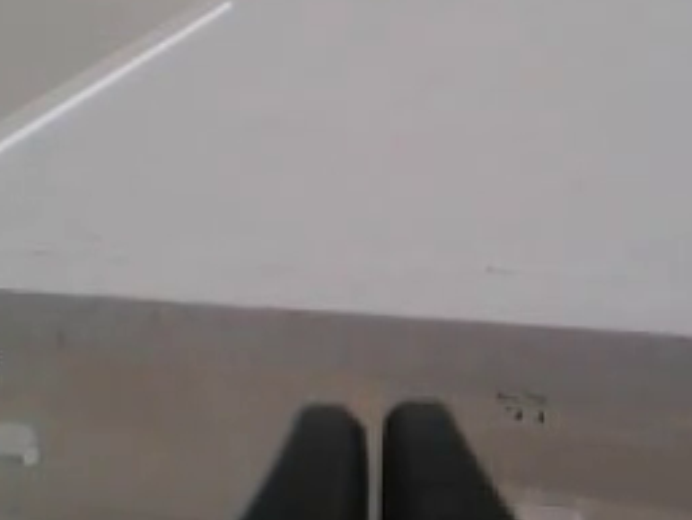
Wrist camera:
Q: How much more depth does the point at (440, 60) have than the point at (526, 418)? Reply in plain English.
A: It's 14.7 centimeters deeper.
Q: From the viewpoint of this shot, is the point at (259, 292) under 10 centimeters away? Write 1 for yes and 0 for no.
A: 0
Q: What's the distance from my viewpoint to the point at (639, 308)? Reply in plain English.
A: The camera is 26.4 centimeters from the point at (639, 308).
Q: How far does the point at (448, 286) lie from the point of view of this shot? Reply in plain English.
A: About 29.1 centimeters.
Q: In this picture, how far from the camera is the point at (337, 313)? Reply in plain English.
A: The point at (337, 313) sits about 29.2 centimeters away.
Q: Compute the depth of the point at (316, 378) in camera coordinates. Reply in plain English.
A: About 31.0 centimeters from the camera.
